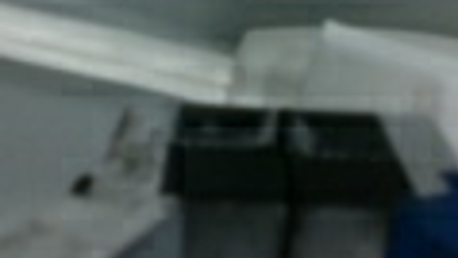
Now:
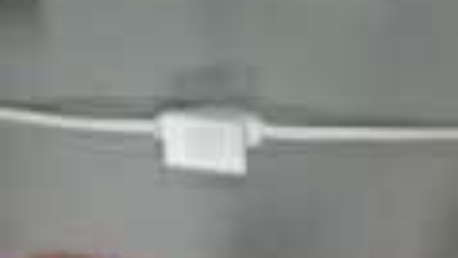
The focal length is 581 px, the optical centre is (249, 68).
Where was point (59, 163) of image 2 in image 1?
out of view
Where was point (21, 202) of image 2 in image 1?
out of view
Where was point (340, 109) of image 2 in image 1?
out of view
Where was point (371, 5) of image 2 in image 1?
out of view
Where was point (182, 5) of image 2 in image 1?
out of view
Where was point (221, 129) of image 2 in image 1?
out of view
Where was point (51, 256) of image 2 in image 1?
out of view
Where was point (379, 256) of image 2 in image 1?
out of view
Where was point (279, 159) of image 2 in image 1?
out of view
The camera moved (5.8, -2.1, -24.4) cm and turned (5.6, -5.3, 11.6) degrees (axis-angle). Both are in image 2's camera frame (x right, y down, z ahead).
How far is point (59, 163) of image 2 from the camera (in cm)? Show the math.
Same point in image 1: out of view, so can't triangulate
Estimated depth ≈ 34.0 cm
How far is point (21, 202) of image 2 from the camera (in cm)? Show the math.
Same point in image 1: out of view, so can't triangulate
Estimated depth ≈ 35.1 cm
